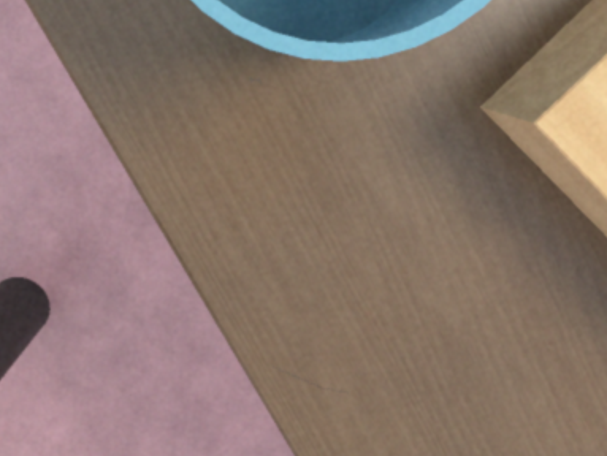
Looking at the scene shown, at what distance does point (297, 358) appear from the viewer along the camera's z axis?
24.1 centimetres

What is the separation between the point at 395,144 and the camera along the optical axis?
223mm

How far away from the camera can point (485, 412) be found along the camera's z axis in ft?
0.818

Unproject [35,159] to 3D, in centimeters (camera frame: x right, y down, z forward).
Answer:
(-37.0, -9.5, 91.9)

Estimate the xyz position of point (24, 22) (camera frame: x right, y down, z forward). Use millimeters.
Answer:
(-368, -271, 871)

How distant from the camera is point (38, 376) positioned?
3.292 feet

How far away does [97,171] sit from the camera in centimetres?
92.8

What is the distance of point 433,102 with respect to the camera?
22.0 cm

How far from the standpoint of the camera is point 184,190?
0.732 feet

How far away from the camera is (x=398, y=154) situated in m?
0.224

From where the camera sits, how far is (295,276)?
0.233 metres
